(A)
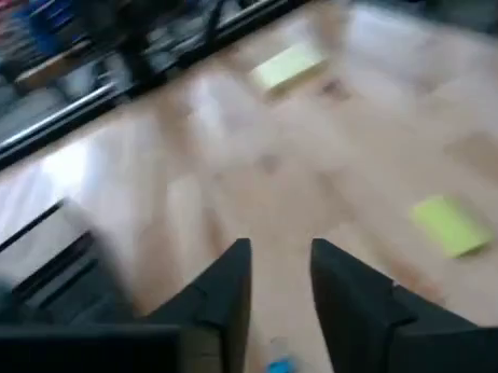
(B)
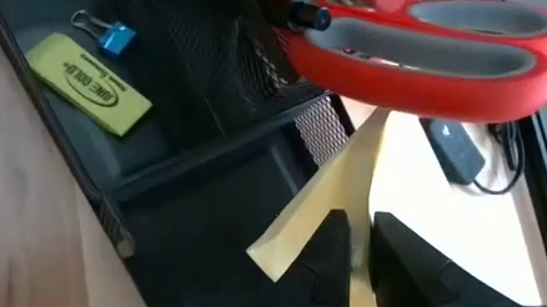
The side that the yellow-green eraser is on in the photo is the left.
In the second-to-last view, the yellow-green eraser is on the right.
